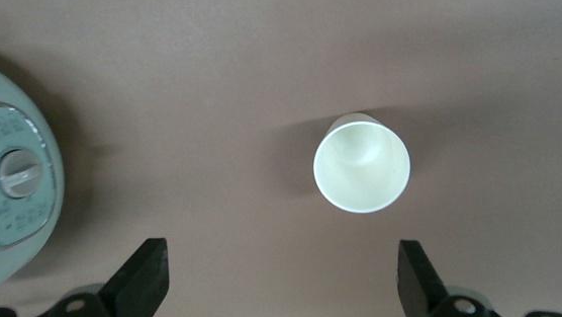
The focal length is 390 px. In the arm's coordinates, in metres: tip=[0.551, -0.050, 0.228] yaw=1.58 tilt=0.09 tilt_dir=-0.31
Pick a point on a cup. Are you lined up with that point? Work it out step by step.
Cup: pixel (361, 161)
Spot straight below the gripper: (303, 135)
Error right in the image ≈ 0.059 m
Error up in the image ≈ -0.028 m
Image right, in the arm's axes = (cos(yaw), sin(yaw)) = (cos(1.58), sin(1.58)) = (-0.009, 1.000)
Image up, in the arm's axes = (-sin(yaw), cos(yaw)) = (-1.000, -0.009)
Move = error right × image right + error up × image up = 0.059 × (-0.009, 1.000) + (-0.028) × (-1.000, -0.009) = (0.027, 0.059) m
Target = tip + move = (0.551, -0.050) + (0.027, 0.059) = (0.578, 0.009) m
Length of the move = √(0.027² + 0.059²) = 0.065 m
Lined up (within 0.02 m)? 0.065 ≥ 0.02, so no
